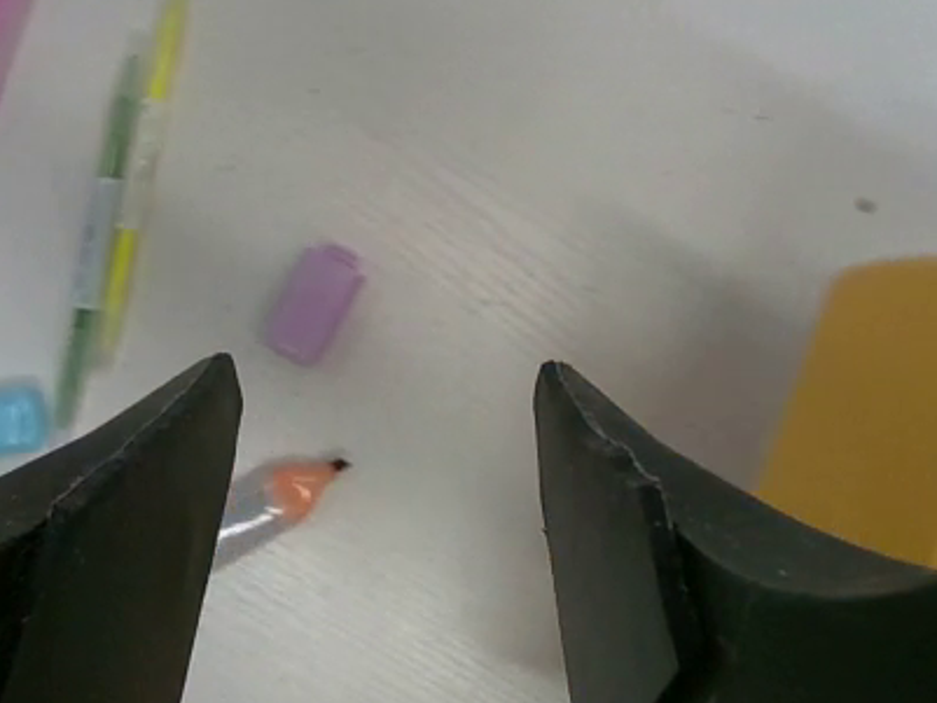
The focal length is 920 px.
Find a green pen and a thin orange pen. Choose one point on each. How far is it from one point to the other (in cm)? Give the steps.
Green pen: at (99, 230), depth ≈ 33.7 cm
Thin orange pen: at (274, 498), depth ≈ 34.3 cm
Difference across the image ≈ 11.9 cm
Depth difference = 34.3 − 33.7 = 0.6 cm
Distance = √(difference across the image² + depth difference²) = √(11.9² + 0.6²) = 11.9 cm
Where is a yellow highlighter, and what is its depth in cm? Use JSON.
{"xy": [150, 131], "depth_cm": 33.7}
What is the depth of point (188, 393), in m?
0.126
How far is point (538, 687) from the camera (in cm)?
36.0
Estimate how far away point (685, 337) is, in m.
0.362
